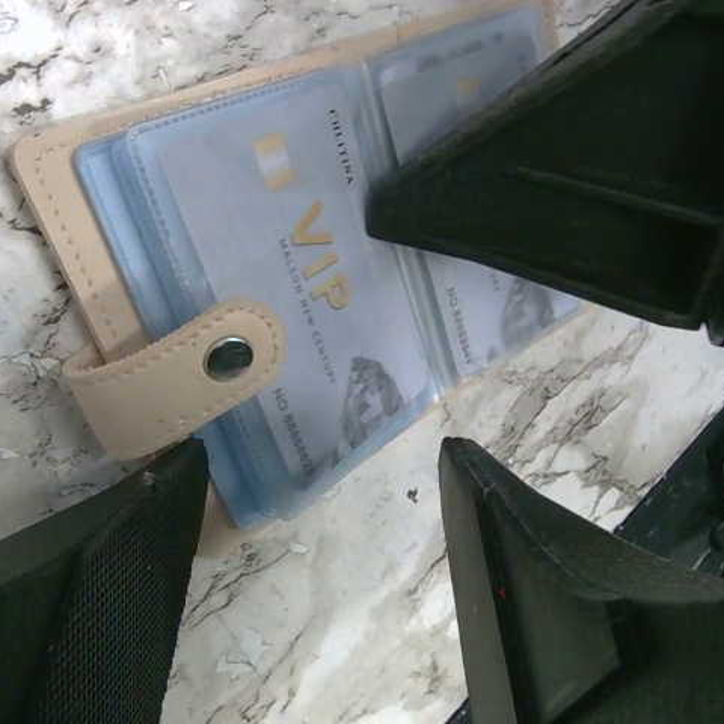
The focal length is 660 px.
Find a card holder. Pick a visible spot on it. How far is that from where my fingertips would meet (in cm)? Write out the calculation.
Where the fingertips would meet: at (322, 452), depth ≈ 14.9 cm
Card holder: at (222, 177), depth ≈ 14.6 cm
Ahead = object depth - fingertip depth = 14.6 - 14.9 = -0.3 cm
Right of the fingertips ≈ -2.2 cm
Down from the fingertips ≈ -6.2 cm
Distance = √(ahead² + right² + down²) = √((-0.3)² + (-2.2)² + (-6.2)²) = 6.6 cm
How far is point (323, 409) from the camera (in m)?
0.169
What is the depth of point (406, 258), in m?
0.179
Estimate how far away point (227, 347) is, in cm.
13.1
